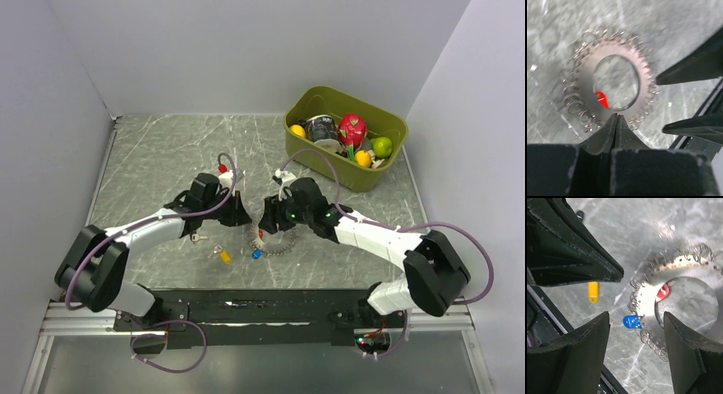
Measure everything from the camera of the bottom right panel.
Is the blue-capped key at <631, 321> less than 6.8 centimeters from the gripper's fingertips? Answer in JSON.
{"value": false}

